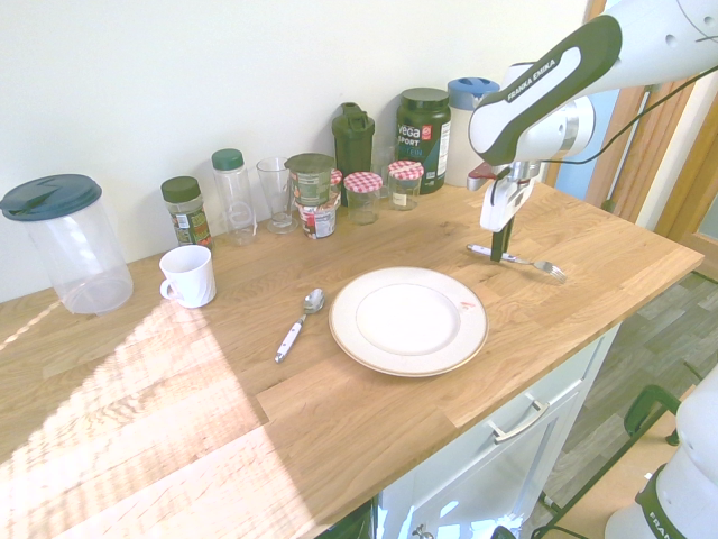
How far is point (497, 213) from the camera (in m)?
0.72
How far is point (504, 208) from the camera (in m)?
0.73
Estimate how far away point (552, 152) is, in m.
0.63
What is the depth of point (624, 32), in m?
0.43
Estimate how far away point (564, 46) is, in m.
0.48
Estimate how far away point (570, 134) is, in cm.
61.2
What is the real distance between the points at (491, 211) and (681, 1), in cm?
36.9
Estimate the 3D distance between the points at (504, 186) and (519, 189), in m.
0.09
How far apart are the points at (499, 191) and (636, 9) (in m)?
0.32
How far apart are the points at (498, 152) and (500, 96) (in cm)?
7.2
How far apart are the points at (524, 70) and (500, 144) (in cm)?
15.8
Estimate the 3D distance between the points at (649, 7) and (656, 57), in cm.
4.6
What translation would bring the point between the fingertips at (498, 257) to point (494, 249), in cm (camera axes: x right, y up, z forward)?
-1.5, 1.4, -2.0
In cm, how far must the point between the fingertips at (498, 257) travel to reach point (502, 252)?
2.9
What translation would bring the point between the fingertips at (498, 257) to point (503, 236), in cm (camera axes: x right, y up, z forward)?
-0.7, 3.8, -4.9
